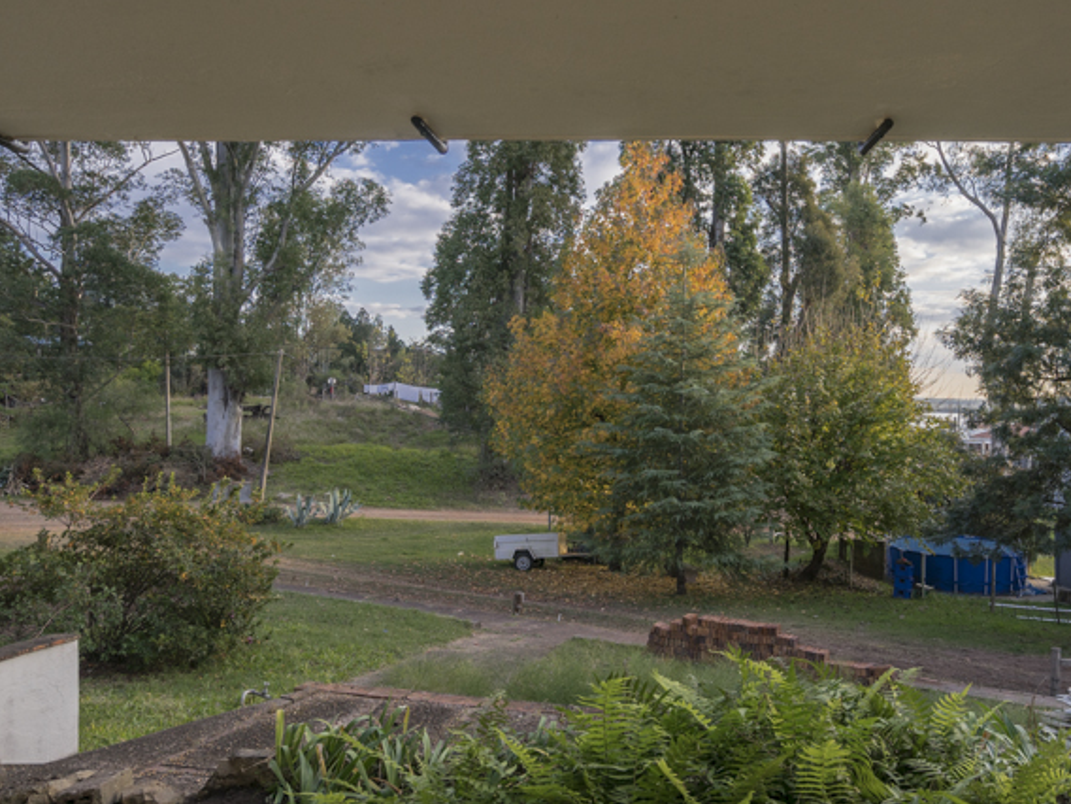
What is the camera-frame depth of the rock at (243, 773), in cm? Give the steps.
Opposite edges: (205, 786), (274, 782)
True size across the view: about 22.5 cm
Apparent size = sqrt((274 - 205)^2 + (786 - 782)^2) = 69 px
Focal length: about 910 px
Distance = focal length * true size / apparent size = 910 * 22.5 / 69 = 296.7 cm
